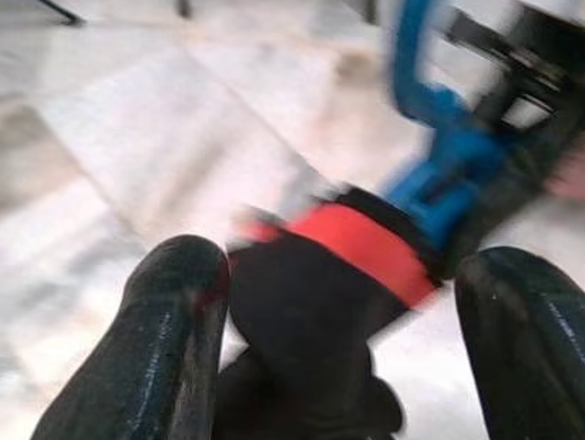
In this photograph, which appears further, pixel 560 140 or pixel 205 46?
pixel 205 46

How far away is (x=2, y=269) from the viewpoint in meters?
1.011

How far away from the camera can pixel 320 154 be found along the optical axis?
1013mm

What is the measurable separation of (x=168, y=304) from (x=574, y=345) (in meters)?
0.049

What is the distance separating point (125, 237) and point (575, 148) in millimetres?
879

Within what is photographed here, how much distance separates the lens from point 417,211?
0.205 m

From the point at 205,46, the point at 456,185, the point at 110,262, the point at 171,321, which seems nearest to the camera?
the point at 171,321

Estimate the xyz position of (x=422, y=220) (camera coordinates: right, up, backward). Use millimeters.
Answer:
(46, 0, -204)

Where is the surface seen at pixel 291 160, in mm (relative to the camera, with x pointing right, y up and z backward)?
(-4, 103, -1018)

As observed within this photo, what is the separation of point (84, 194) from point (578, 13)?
3.270 feet

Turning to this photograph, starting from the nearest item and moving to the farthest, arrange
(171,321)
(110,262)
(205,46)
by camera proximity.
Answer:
(171,321) → (110,262) → (205,46)

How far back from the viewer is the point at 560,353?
67 mm

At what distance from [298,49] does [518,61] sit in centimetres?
95.5

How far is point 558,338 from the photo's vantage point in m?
0.068

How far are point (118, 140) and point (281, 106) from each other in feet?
1.024

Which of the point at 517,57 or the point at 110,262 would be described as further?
the point at 110,262

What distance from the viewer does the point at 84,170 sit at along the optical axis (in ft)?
3.540

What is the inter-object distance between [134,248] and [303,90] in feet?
1.377

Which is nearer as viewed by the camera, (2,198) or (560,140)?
(560,140)

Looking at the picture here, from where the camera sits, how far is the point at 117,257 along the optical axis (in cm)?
98.5

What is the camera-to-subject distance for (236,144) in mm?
1049

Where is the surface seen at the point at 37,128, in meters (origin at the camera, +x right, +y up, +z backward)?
(-0.501, 0.178, -1.146)

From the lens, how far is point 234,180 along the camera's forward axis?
1016mm
